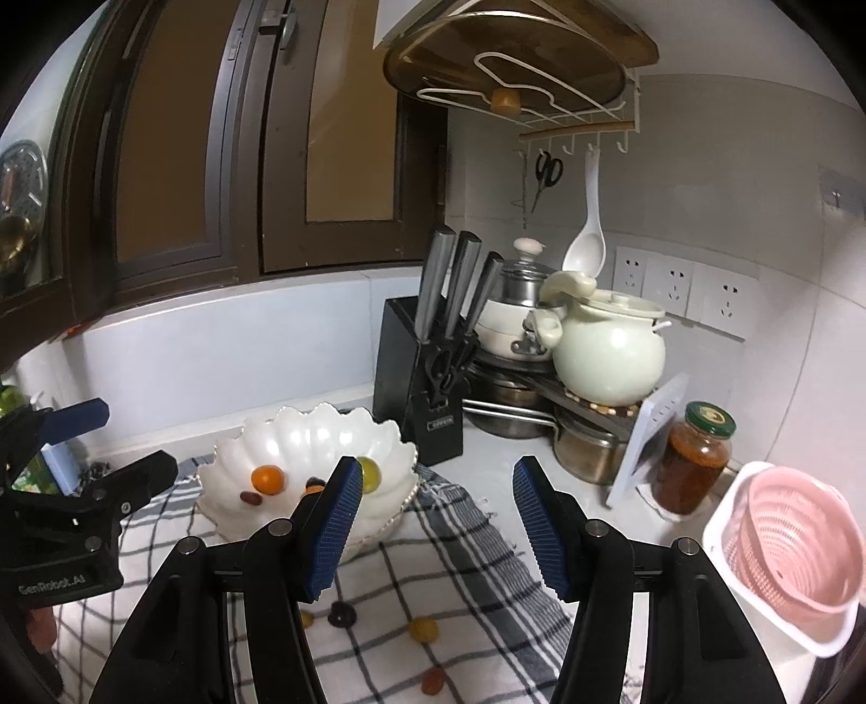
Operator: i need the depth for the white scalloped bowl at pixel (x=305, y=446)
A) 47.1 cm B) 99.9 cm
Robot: A)
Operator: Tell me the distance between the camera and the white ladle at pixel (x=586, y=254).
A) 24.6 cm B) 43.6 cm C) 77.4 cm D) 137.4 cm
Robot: B)
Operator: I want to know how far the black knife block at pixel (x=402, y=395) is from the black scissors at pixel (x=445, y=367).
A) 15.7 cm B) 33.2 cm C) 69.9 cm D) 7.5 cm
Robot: D)
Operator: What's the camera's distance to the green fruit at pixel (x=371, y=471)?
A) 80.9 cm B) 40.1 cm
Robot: B)
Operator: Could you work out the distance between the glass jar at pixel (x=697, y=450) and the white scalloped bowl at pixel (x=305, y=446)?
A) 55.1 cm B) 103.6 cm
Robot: A)
